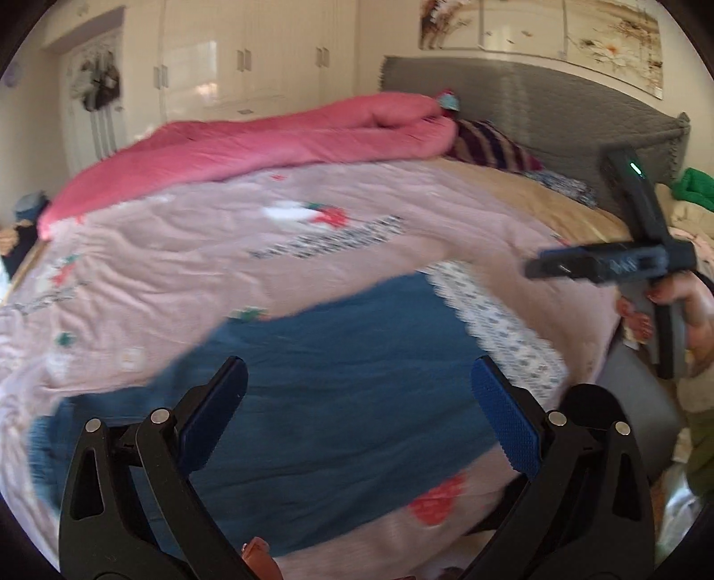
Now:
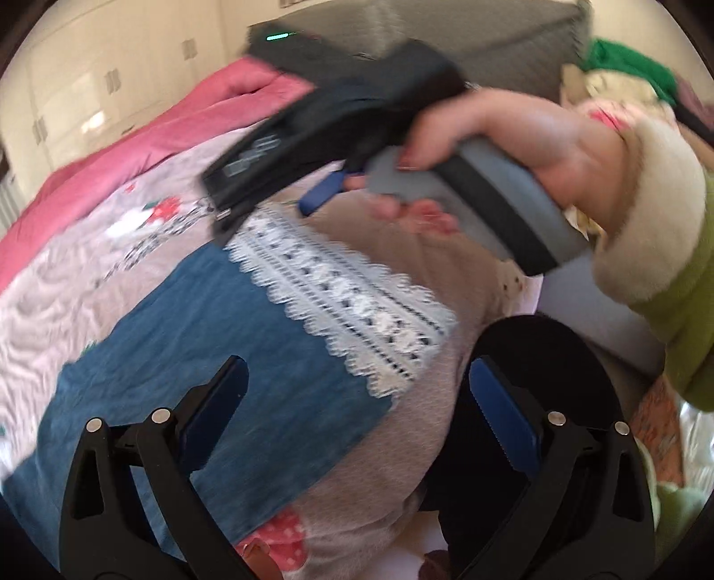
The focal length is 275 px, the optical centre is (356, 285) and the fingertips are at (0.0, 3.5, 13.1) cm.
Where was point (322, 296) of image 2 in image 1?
[501, 340]
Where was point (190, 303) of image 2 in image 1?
[403, 316]
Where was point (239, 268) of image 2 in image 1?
[444, 302]
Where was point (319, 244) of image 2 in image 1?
[499, 305]
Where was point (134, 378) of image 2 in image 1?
[343, 358]
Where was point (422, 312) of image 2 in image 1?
[555, 364]
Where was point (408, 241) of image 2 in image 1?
[540, 316]
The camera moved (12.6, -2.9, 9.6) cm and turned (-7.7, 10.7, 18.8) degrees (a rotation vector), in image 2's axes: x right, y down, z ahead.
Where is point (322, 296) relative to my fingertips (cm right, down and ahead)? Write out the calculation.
In image 1: (501, 340)
Lens distortion: too large to triangulate
Estimated depth: about 17.9 cm
Right of the camera = (x - centre x) * depth / focal length = (322 - 356) * 17.9 / 275 = -2.2 cm
Down from the camera = (y - centre y) * depth / focal length = (296 - 285) * 17.9 / 275 = 0.7 cm
From the fingertips = (right, down, depth) - fingertips = (-2.2, 0.7, 17.9) - (0.0, 3.5, 13.1) = (-2.2, -2.8, 4.8) cm
Is that point where the fingertips would close? no
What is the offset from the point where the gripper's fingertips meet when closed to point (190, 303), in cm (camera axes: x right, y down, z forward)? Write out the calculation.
In image 1: (403, 316)
Lens distortion: too large to triangulate
Estimated depth: about 18.6 cm
Right of the camera: about -12.9 cm
Down from the camera: about 1.4 cm
From the fingertips = (right, down, depth) - fingertips = (-12.9, 1.4, 18.6) - (0.0, 3.5, 13.1) = (-12.9, -2.1, 5.5) cm
Is that point where the fingertips would close? no
